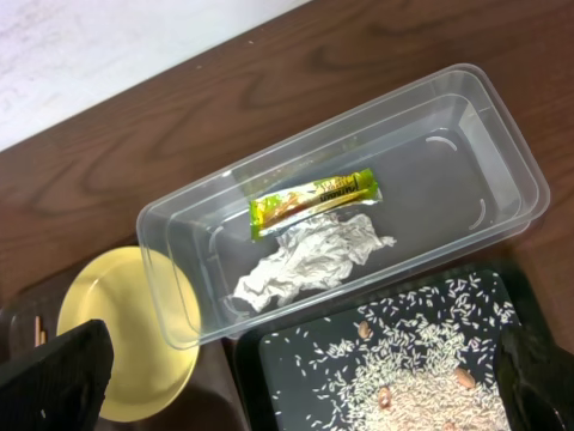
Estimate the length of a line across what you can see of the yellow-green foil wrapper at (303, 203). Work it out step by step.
Physical span ≈ 13.3 cm
Edge pixels: (252, 220), (376, 181)
Apparent span = √((376 - 252)² + (220 - 181)²) = 130 px
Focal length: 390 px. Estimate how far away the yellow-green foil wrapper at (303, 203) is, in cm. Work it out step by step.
Depth = focal length × physical span / apparent span = 390 × 13.3 / 130 = 39.9 cm
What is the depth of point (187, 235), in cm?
40.8
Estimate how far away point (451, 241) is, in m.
0.369
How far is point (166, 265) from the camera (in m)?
0.361
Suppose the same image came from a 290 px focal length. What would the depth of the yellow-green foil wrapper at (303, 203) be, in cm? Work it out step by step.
Depth = focal length × physical span / apparent span = 290 × 13.3 / 130 = 29.7 cm
